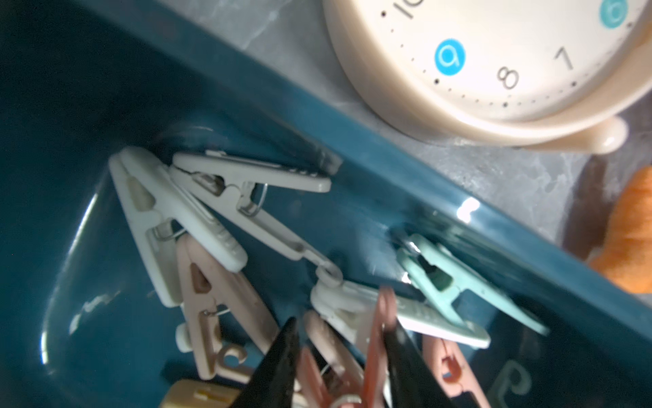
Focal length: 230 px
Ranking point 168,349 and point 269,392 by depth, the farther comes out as point 168,349.
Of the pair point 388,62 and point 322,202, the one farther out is point 322,202.
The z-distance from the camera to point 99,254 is 9.4 cm.
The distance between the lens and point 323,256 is 10.1 cm.
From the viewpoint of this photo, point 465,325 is 9.9 cm away.
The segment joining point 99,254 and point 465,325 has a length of 15.7 cm.
